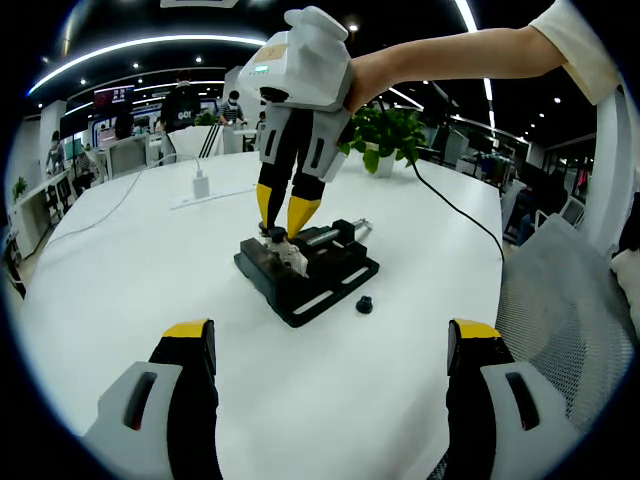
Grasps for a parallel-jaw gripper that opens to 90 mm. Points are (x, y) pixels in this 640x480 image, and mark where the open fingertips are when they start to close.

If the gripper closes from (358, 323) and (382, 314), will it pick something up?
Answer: No

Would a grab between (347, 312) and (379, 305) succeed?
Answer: Yes

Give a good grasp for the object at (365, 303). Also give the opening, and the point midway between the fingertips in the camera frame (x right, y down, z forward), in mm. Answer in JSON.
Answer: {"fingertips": [[356, 295], [373, 319]], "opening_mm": 37, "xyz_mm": [39, 81, 216]}

